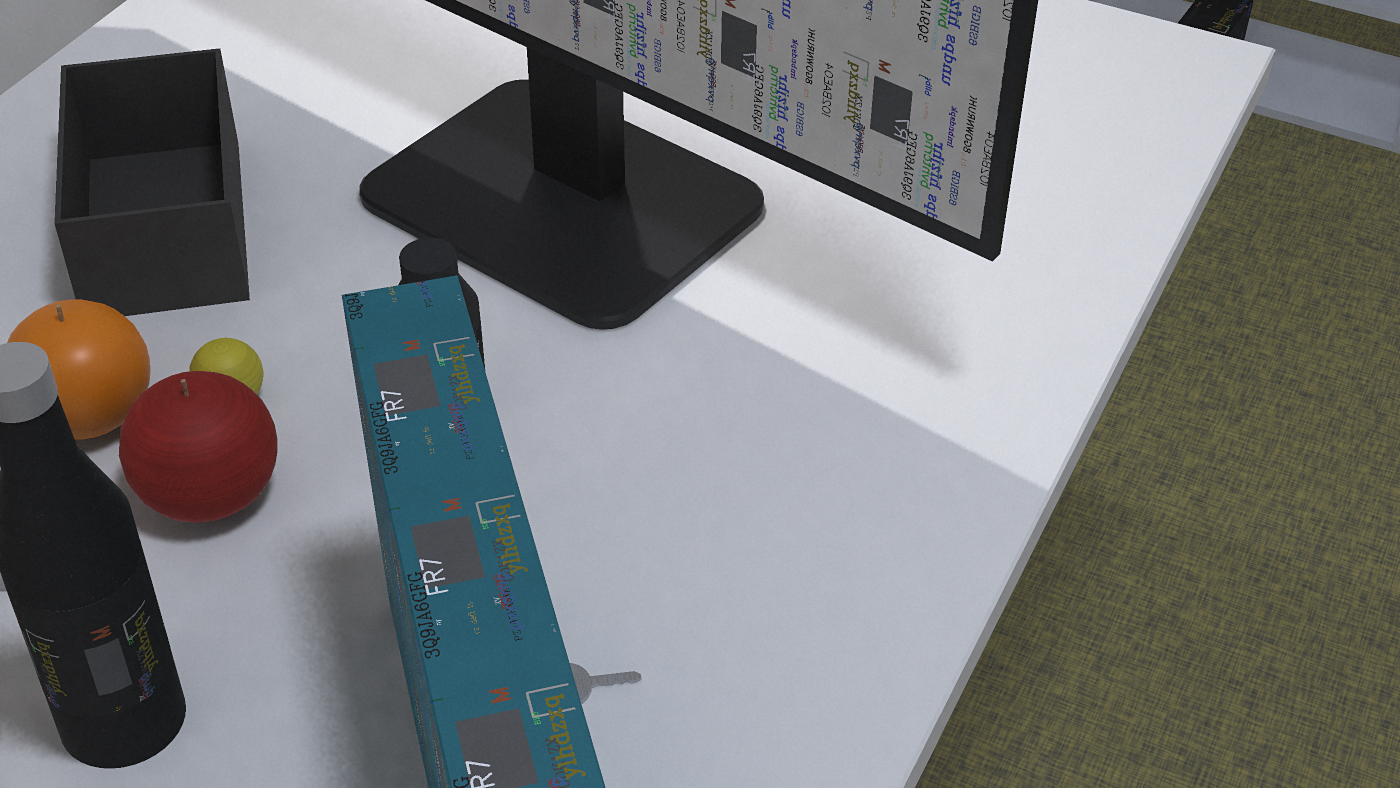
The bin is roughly 106 millimetres across.
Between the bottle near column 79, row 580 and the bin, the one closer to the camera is the bottle.
